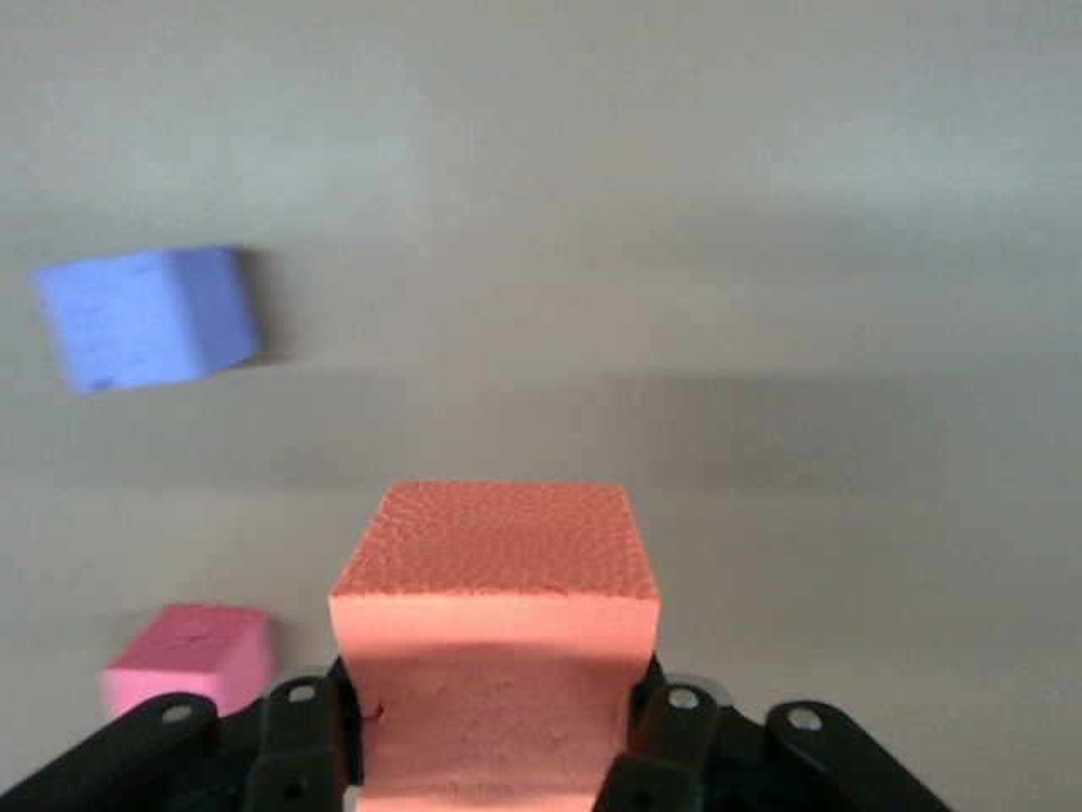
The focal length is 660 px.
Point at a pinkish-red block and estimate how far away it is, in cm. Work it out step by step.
Pixel: (186, 660)
Edge pixels: (111, 662), (275, 657)
Apparent size = √((275 - 111)² + (662 - 657)²) = 164 px
Actual size ≈ 9.1 cm
Depth = focal length · actual size / apparent size = 660 · 9.1 / 164 = 36.6 cm
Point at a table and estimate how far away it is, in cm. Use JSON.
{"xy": [761, 252], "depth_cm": 33.7}
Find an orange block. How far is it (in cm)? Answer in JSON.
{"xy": [494, 650], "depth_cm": 11.7}
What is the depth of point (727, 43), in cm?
30.8
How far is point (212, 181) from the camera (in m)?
0.332
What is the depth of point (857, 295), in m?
0.342
